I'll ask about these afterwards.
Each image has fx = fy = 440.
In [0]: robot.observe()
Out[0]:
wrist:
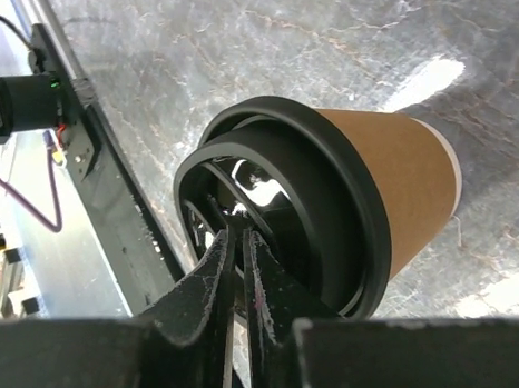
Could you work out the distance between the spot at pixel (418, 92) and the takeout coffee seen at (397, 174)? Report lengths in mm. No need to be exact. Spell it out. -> Seventy-three millimetres
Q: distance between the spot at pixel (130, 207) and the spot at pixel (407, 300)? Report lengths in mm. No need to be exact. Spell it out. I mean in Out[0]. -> Two hundred ninety-nine millimetres
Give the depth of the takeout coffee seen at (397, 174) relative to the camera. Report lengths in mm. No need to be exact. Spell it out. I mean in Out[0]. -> One hundred forty-seven millimetres
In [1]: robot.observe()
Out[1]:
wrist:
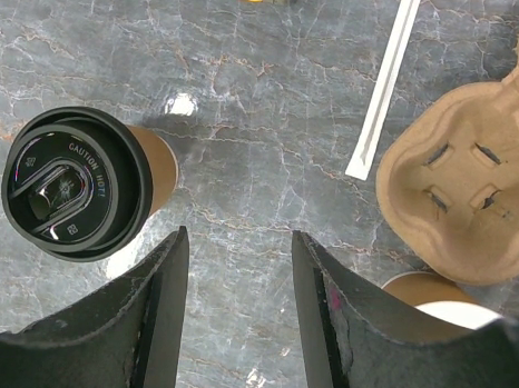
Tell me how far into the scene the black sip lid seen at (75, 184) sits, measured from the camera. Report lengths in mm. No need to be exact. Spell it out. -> Two hundred thirty millimetres
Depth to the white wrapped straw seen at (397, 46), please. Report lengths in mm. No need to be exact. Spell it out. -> Two hundred eighty-seven millimetres
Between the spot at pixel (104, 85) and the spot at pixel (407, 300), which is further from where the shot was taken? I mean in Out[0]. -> The spot at pixel (104, 85)
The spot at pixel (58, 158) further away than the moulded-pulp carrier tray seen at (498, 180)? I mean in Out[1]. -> No
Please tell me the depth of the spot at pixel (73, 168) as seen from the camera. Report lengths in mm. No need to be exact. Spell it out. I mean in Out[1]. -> Two hundred twenty-nine millimetres
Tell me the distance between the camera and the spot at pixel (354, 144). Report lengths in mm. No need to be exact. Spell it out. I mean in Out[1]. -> Three hundred four millimetres
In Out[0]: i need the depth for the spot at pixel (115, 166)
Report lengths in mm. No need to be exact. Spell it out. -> Four hundred forty-seven millimetres
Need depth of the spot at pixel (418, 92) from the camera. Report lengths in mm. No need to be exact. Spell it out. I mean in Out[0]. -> Two hundred two millimetres
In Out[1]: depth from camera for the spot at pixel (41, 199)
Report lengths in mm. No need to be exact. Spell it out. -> Two hundred thirty-five millimetres
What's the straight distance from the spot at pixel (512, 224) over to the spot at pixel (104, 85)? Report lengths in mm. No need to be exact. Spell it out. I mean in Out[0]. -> Three hundred eighty-two millimetres
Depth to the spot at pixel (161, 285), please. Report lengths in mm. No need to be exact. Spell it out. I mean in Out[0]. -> Ninety-six millimetres
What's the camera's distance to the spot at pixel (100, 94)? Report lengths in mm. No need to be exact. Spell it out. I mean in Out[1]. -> Three hundred twenty-eight millimetres
